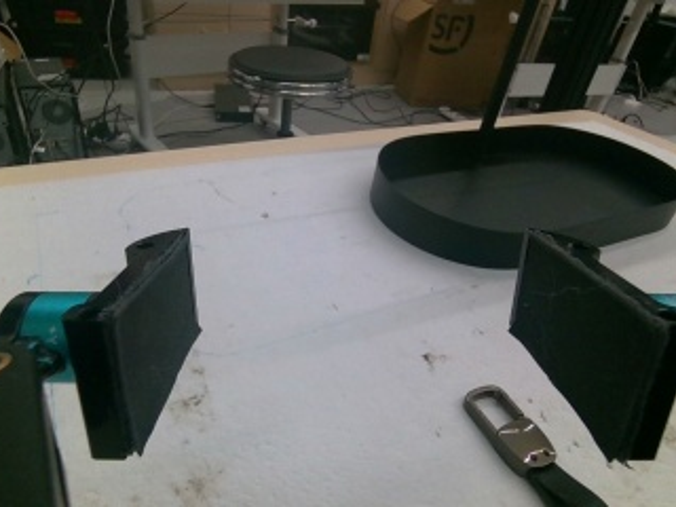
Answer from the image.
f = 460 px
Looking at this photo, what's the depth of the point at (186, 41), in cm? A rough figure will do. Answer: about 160 centimetres
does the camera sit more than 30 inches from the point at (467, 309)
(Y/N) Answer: N
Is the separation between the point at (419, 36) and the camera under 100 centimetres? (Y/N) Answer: N
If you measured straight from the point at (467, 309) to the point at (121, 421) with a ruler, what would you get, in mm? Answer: about 233 millimetres
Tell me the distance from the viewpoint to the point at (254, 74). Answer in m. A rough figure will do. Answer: about 1.06 metres
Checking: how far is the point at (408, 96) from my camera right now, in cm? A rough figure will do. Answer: about 272 centimetres
